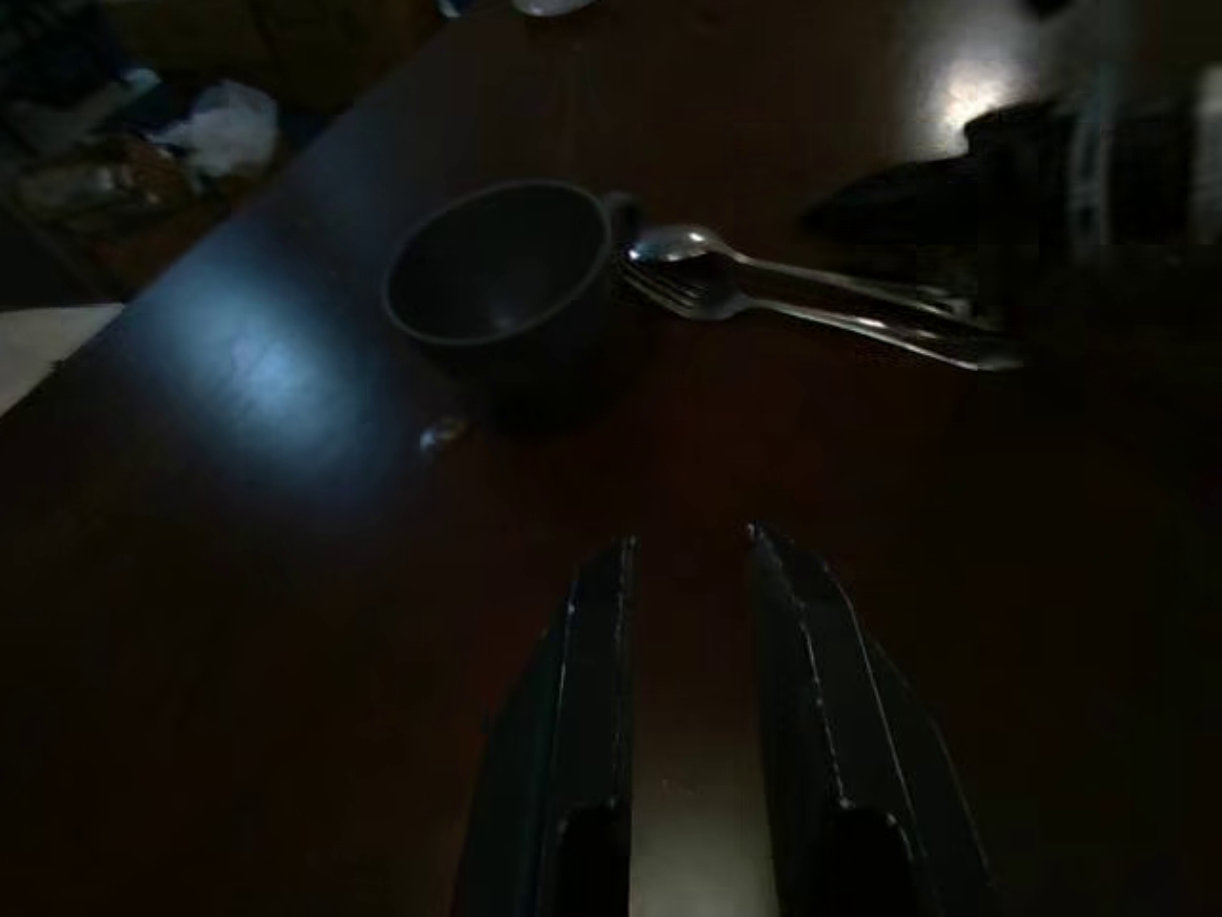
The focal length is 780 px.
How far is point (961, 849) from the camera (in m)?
0.06
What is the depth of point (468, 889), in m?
0.06
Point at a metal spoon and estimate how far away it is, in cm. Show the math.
Position in the image: (711, 297)
Opposite edges: (628, 282), (1019, 353)
Size in pixels = √((1019 − 628)² + (353 − 282)²) = 397 px
Physical size ≈ 16.6 cm
Distance = focal length × physical size ÷ size in pixels = 780 × 16.6 ÷ 397 = 32.6 cm
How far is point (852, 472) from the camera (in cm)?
27.5
